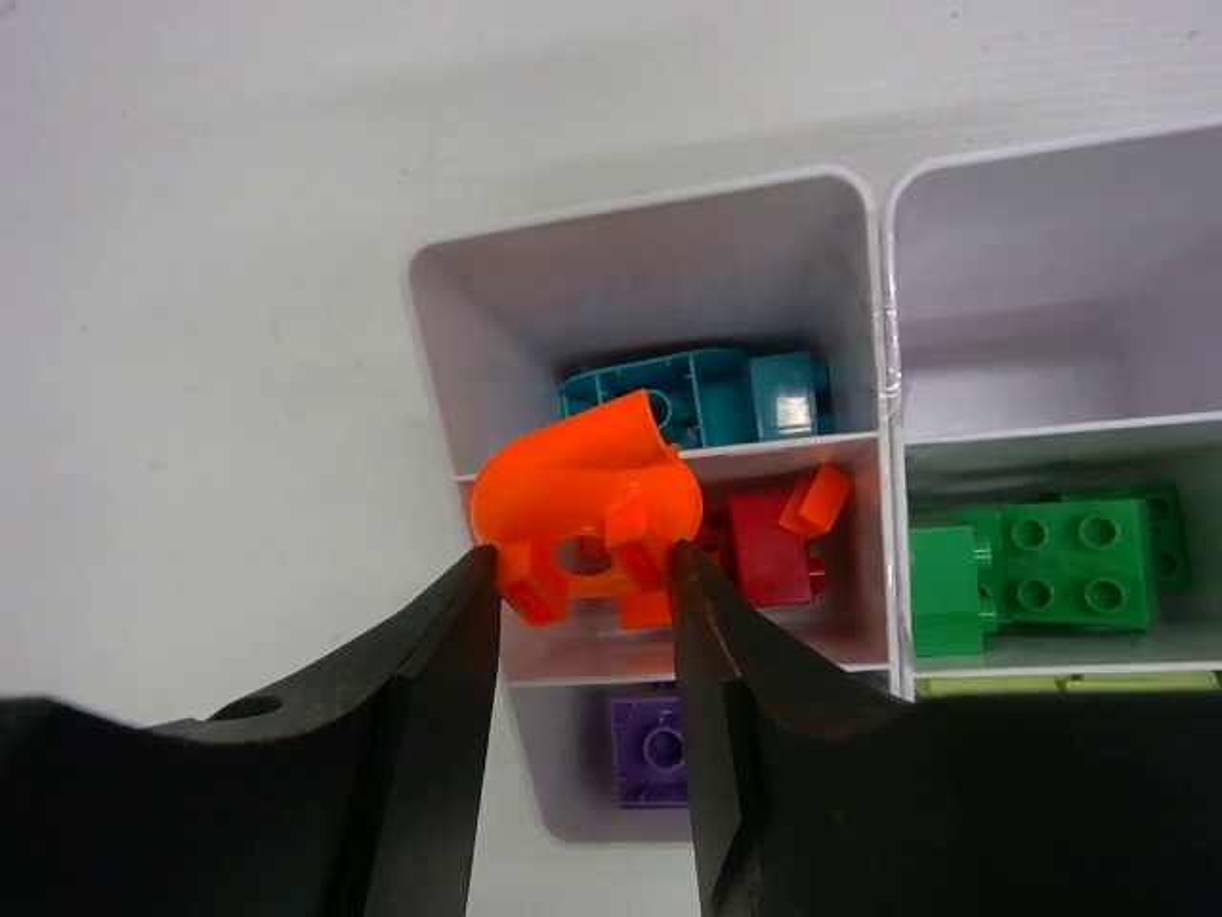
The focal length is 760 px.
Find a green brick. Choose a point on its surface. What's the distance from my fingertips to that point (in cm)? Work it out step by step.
Where the fingertips would meet: pixel (588, 561), depth ≈ 14.9 cm
Green brick: pixel (1079, 558), depth ≈ 19.1 cm
Ahead = object depth − fingertip depth = 19.1 − 14.9 = 4.2 cm
Right of the fingertips ≈ 12.4 cm
Down from the fingertips ≈ 0.5 cm
Total distance = √(ahead² + right² + down²) = √(4.2² + 12.4² + 0.5²) = 13.1 cm
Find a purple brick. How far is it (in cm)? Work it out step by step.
Pixel: (652, 768)
Edge pixels: (645, 697), (653, 806)
Size in pixels = √((653 − 645)² + (806 − 697)²) = 109 px
Real size ≈ 3.1 cm
Depth = focal length × real size ÷ size in pixels = 760 × 3.1 ÷ 109 = 21.6 cm
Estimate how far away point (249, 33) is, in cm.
33.4
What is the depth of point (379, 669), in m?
0.087
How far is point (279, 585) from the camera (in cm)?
30.6
